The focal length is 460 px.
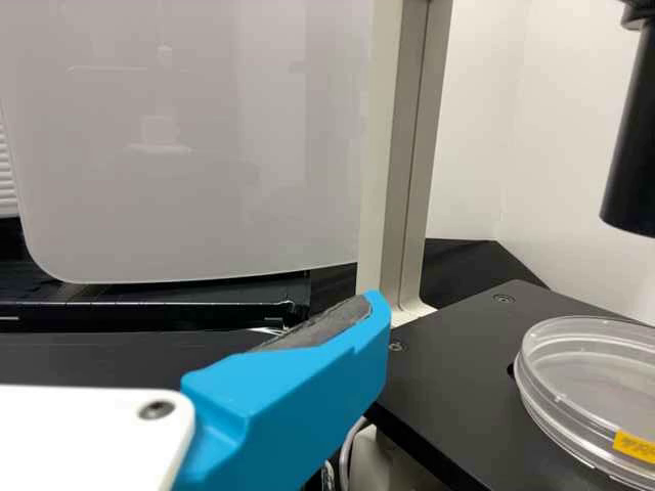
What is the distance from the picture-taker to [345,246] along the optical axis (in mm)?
393

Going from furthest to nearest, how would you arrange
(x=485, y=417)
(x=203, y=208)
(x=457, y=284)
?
(x=457, y=284), (x=203, y=208), (x=485, y=417)

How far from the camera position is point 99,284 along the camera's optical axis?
367 millimetres

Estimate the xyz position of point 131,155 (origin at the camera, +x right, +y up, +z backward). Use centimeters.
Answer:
(-13.6, 6.2, -32.2)

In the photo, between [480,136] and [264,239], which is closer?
[264,239]

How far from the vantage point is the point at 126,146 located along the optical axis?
0.319m

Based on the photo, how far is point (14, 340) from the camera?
0.287 meters

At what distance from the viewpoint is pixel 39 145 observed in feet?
0.996

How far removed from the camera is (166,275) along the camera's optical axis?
35.8cm

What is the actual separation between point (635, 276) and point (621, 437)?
46.8cm

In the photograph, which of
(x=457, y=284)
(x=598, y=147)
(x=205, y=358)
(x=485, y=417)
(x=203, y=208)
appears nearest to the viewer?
(x=485, y=417)

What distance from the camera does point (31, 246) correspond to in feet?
1.056

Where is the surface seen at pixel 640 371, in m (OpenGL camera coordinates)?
(0.146, -0.059, -0.215)

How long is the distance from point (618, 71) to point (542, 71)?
0.207 m

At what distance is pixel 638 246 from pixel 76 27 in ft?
1.939

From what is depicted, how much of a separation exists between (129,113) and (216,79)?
0.206 feet

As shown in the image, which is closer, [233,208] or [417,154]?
[417,154]

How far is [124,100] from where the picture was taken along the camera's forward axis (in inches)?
12.17

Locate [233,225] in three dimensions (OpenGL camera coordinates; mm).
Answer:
(-73, 15, -360)

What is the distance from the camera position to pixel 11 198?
0.444 m

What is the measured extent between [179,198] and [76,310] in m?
0.112

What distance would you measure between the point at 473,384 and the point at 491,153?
0.791m
